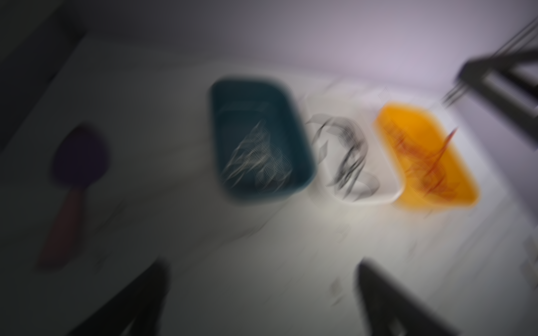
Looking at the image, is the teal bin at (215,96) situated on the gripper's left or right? left
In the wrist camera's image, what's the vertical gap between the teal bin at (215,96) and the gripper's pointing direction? up: 3.5 cm
